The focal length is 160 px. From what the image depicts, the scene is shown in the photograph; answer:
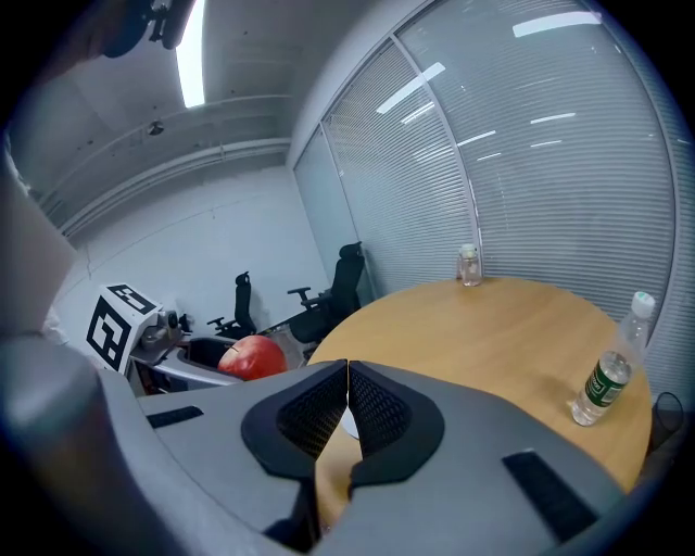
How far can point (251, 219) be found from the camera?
6.454 feet

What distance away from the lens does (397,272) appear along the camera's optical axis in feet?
4.29

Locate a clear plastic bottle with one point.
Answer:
(608,374)

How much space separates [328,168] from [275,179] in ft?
3.55

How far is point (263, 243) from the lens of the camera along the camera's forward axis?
2059 millimetres

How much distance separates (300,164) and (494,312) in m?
2.41

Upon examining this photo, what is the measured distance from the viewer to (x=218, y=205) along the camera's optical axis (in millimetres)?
1761

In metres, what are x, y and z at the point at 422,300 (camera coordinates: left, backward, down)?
(-0.308, -0.650, 0.091)

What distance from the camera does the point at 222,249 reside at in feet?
6.02

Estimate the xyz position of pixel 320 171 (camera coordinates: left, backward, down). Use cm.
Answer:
(30.6, -157.5, -116.2)

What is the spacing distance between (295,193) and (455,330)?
98.26 inches

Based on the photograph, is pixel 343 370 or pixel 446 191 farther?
pixel 446 191

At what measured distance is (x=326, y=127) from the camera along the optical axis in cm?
124.2

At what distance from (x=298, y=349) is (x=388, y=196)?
174.2 centimetres

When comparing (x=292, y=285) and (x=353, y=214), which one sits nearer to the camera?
(x=353, y=214)

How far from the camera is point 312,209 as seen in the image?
2.03m

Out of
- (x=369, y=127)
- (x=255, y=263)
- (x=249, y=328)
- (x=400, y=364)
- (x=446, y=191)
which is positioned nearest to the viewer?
(x=400, y=364)

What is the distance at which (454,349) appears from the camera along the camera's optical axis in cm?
35.1
